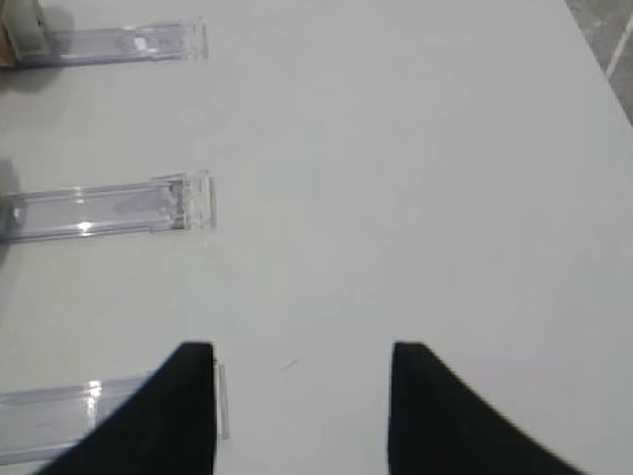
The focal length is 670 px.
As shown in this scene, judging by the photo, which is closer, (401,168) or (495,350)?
(495,350)

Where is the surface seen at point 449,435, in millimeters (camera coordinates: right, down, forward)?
(17, 25, 86)

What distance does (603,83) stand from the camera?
457 millimetres

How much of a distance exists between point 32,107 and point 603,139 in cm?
35.6

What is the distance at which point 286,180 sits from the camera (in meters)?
0.39

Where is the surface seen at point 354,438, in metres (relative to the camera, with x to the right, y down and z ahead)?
(0.017, 0.090, 0.300)

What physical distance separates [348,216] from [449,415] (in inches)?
11.40

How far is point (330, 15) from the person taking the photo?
0.49 meters

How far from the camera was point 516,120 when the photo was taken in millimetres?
434

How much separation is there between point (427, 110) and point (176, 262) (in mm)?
192

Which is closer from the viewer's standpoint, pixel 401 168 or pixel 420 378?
pixel 420 378

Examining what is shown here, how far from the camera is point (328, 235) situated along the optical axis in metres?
0.37

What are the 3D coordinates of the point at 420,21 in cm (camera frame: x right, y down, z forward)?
(7.5, -15.5, 48.7)

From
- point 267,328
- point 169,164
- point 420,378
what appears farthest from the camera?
point 169,164

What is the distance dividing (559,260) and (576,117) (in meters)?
0.12

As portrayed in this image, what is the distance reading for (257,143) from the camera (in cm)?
40.9

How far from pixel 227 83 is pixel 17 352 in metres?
0.21

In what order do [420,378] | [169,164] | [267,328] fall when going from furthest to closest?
[169,164], [267,328], [420,378]

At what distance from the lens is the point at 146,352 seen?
32.2 centimetres

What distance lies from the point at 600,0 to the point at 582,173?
5.168 ft

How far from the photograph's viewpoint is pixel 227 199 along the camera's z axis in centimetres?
38.1

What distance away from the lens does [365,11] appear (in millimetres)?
489
